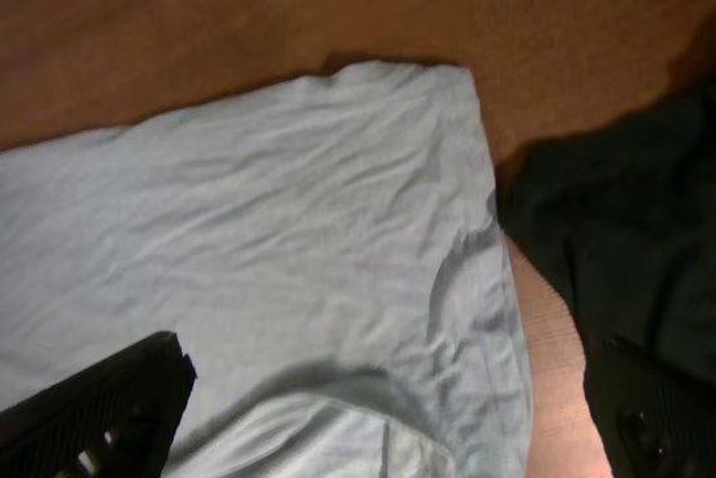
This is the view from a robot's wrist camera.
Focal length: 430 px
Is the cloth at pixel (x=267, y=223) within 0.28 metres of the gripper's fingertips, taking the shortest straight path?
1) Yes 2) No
1
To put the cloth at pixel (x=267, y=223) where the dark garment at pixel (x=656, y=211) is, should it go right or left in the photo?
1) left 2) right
2
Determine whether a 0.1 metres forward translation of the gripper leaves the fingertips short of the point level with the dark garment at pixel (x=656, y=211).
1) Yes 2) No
1
